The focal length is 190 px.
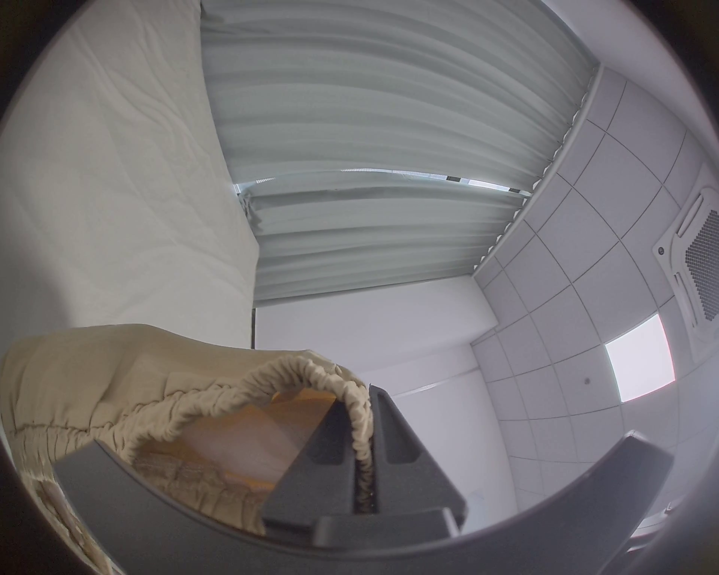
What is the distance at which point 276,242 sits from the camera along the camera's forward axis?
1478 millimetres

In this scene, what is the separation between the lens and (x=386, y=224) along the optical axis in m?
1.501

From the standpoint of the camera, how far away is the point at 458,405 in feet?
7.452

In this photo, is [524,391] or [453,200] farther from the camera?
[524,391]

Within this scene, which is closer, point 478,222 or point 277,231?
point 277,231

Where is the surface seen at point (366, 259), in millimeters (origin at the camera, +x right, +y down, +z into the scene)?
(70, -264, 1827)

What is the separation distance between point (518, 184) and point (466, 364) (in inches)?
96.34

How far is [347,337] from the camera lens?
200.2cm

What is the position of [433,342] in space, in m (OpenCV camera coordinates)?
(0.821, 0.607, 2.043)

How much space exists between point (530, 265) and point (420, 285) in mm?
1301

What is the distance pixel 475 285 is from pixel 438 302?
71.5 cm

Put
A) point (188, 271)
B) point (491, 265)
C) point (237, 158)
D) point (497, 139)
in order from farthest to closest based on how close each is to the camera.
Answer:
point (491, 265) > point (497, 139) > point (237, 158) > point (188, 271)

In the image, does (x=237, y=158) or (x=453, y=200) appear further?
(x=453, y=200)

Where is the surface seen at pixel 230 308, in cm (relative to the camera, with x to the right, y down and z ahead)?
(-63.3, 10.2, 84.3)

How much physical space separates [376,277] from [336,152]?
133.7 centimetres

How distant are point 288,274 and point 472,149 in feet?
5.926

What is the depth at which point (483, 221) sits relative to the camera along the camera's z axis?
166.7cm

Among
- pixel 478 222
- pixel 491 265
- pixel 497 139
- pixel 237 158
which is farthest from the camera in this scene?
pixel 491 265

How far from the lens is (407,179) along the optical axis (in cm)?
120.9

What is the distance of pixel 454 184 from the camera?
4.278 ft

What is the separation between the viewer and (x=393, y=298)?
225.4 centimetres

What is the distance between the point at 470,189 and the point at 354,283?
1.442 meters

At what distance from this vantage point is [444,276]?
241.4cm
